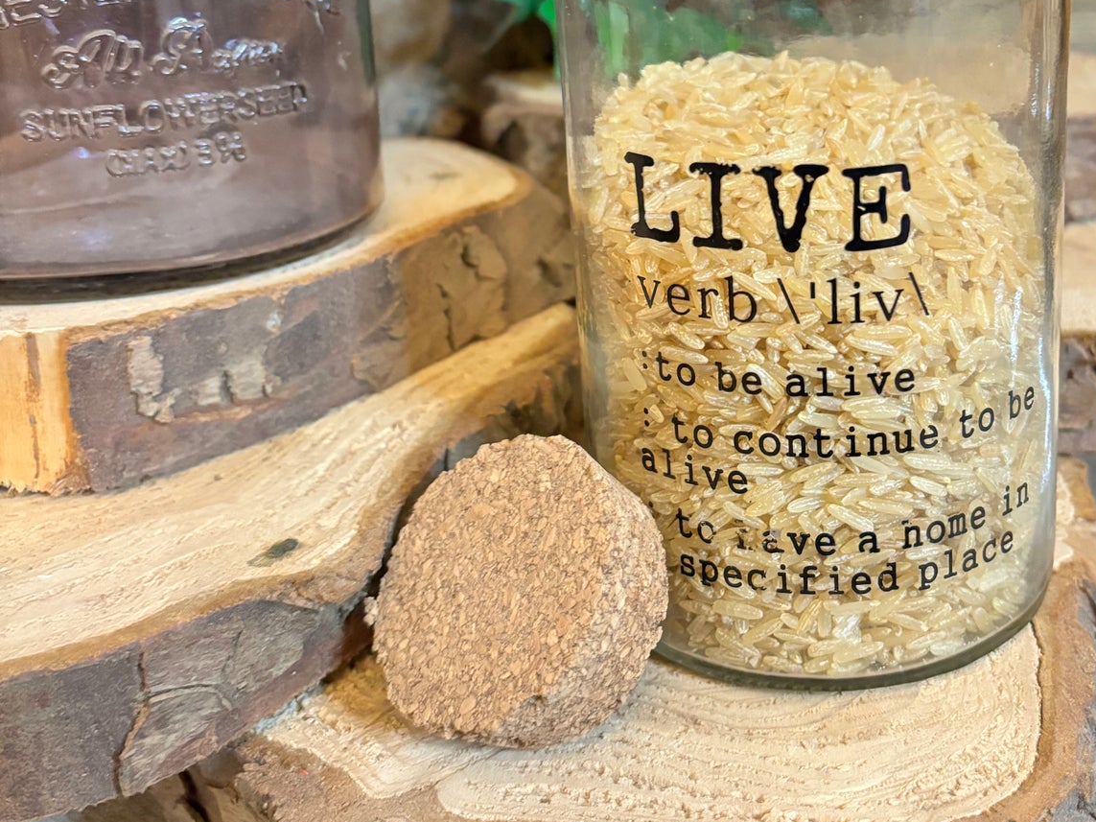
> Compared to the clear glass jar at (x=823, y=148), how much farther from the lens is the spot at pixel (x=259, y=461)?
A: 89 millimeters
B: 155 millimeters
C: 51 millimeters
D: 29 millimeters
C
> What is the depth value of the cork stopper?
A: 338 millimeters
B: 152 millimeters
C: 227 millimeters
A
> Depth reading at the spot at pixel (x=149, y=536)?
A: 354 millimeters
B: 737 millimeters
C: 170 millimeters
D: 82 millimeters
A
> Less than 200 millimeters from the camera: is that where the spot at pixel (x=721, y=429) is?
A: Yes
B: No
B
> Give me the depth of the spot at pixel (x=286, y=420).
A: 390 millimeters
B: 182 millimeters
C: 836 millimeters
A
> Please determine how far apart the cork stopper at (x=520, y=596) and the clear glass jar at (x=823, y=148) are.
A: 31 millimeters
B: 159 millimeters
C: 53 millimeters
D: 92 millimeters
D
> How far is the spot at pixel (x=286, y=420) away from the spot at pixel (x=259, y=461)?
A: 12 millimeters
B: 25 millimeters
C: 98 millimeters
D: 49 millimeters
A
